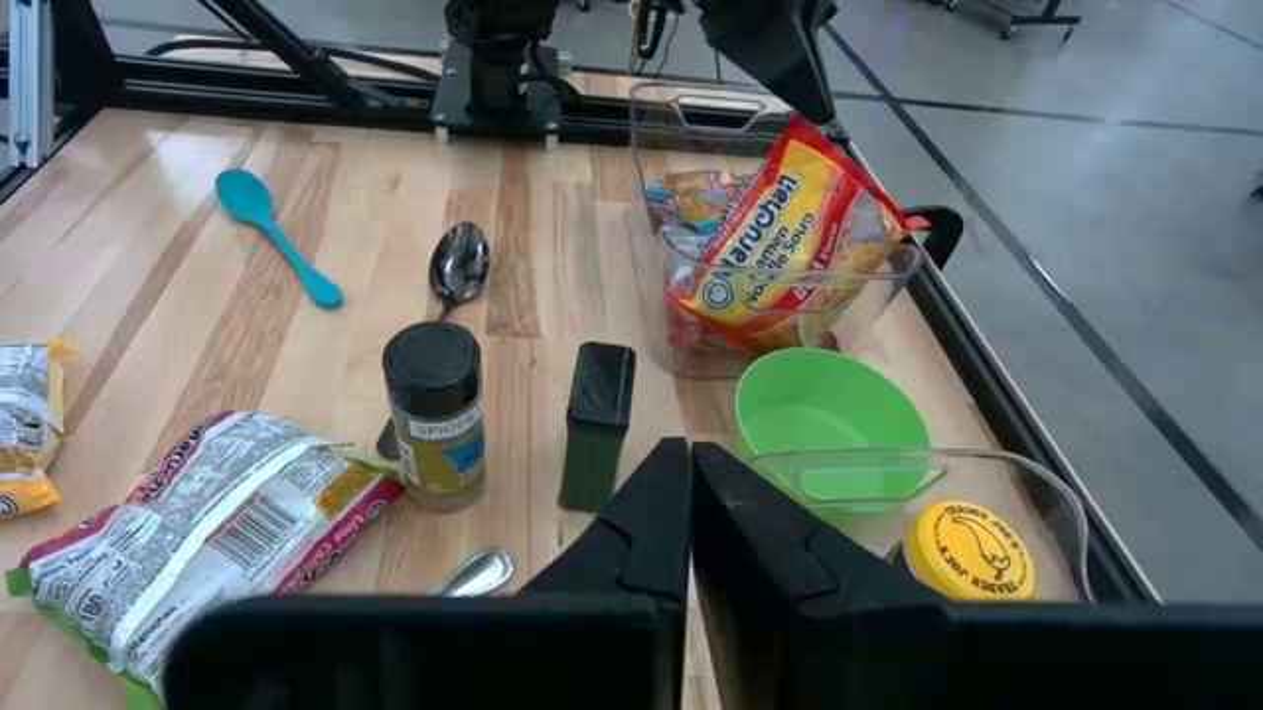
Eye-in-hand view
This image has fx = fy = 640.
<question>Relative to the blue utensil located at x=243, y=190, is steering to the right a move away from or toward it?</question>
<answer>away from</answer>
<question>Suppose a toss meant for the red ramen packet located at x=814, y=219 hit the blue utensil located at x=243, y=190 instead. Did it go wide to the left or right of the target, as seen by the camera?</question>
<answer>left</answer>
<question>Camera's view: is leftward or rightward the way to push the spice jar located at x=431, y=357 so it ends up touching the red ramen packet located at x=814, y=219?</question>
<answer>rightward</answer>
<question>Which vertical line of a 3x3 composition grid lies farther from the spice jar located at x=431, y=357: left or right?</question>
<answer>right</answer>
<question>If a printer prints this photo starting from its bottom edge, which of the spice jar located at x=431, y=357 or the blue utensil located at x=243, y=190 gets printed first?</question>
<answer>the spice jar</answer>
